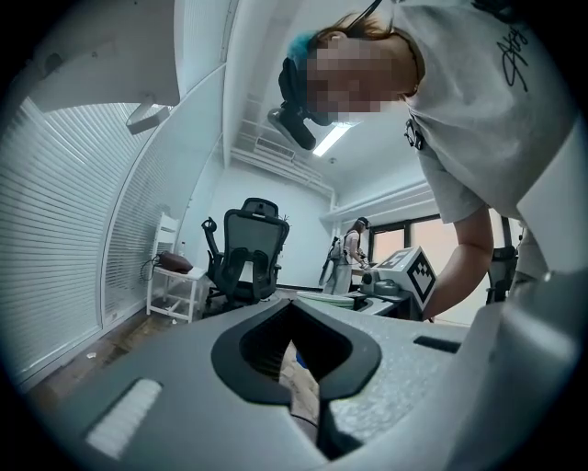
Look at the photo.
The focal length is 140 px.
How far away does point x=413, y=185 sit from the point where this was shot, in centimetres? 163.3 cm
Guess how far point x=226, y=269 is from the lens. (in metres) 1.041 m
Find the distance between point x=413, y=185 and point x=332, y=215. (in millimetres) 2146 mm
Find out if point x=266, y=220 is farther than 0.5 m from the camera Yes
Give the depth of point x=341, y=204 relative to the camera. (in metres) 3.928 m
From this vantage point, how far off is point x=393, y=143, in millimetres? 2303 mm
